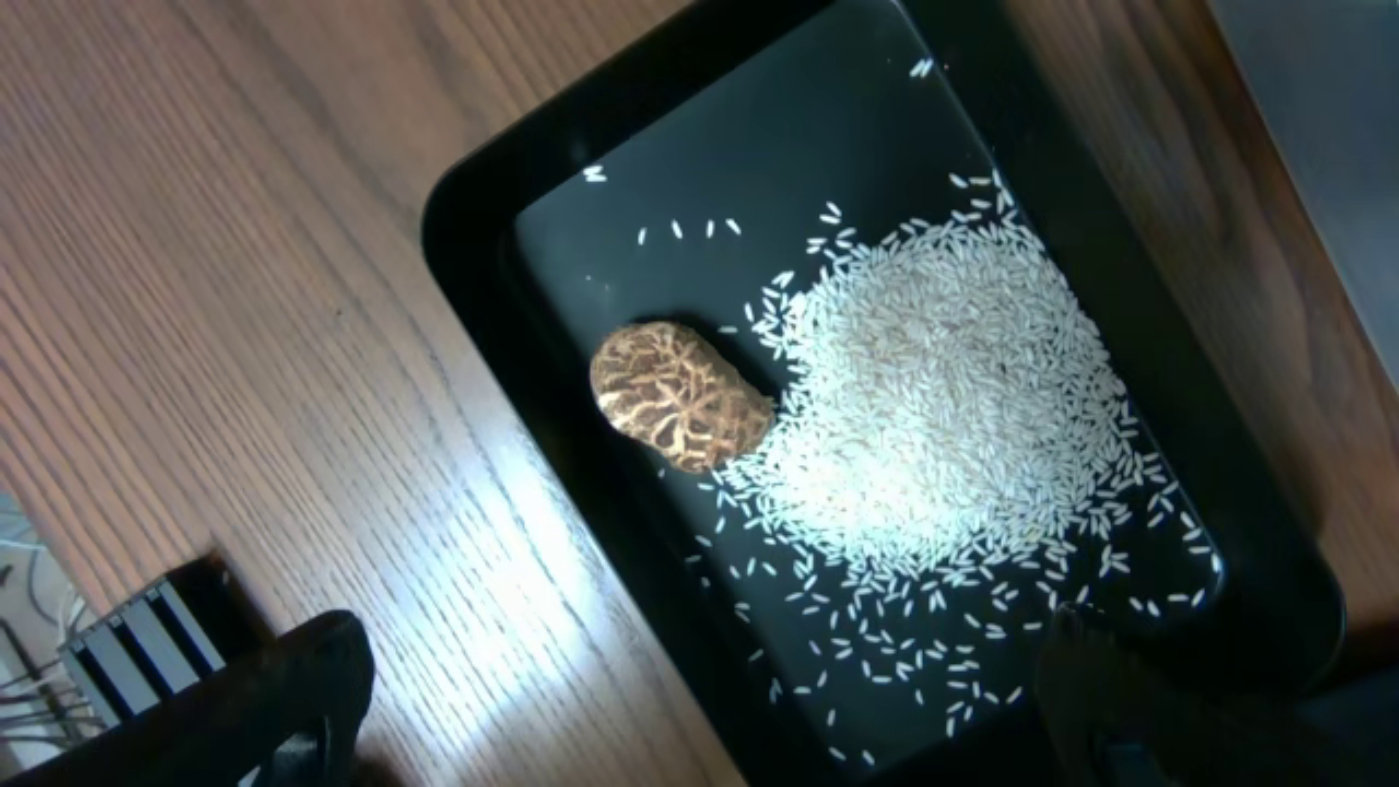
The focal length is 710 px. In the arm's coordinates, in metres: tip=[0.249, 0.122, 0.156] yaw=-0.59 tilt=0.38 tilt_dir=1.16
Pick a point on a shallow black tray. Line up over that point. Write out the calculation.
Shallow black tray: at (547, 274)
Going straight down, the gripper lands at: (732, 457)
Error right in the image ~ -0.069 m
Error up in the image ~ 0.063 m
Image right, in the arm's axes = (cos(yaw), sin(yaw)) = (cos(-0.59), sin(-0.59)) = (0.831, -0.556)
Image up, in the arm's axes = (-sin(yaw), cos(yaw)) = (0.556, 0.831)
Move = error right * image right + error up * image up = -0.069 * (0.831, -0.556) + 0.063 * (0.556, 0.831) = (-0.022, 0.091) m
New position = tip + move = (0.249, 0.122) + (-0.022, 0.091) = (0.227, 0.213) m
Distance to move = sqrt((-0.022)**2 + 0.091**2) = 0.094 m
Lined up before moving (within 0.02 m)? 0.094 >= 0.02, so no
